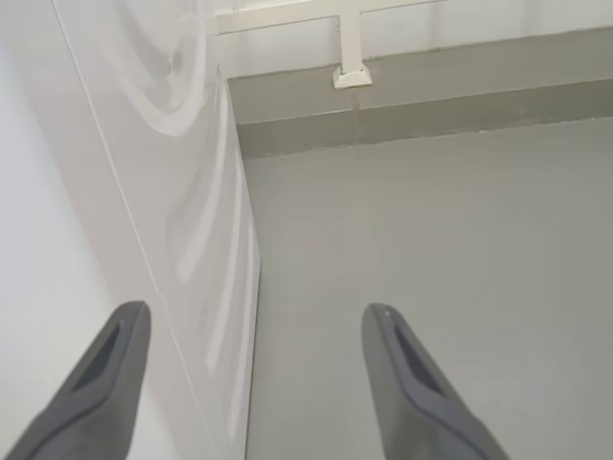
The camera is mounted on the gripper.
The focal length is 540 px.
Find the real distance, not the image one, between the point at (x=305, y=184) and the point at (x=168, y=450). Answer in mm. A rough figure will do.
626 millimetres
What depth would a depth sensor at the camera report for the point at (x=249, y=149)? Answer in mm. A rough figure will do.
967 millimetres
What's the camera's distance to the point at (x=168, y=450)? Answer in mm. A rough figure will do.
307 millimetres
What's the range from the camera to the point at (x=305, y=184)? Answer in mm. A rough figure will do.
893 millimetres
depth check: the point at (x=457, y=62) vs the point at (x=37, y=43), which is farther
The point at (x=457, y=62)
